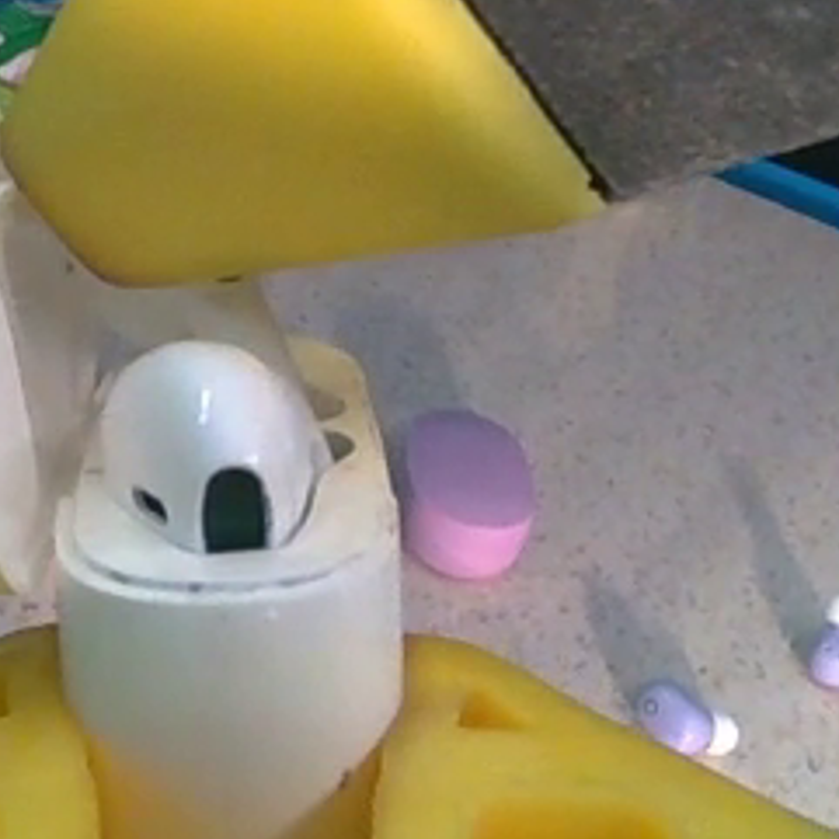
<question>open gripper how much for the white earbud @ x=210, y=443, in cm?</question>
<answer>1.4cm or so.</answer>
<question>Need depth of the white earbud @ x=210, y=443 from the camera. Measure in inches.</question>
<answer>Somewhere near 3.1in.</answer>
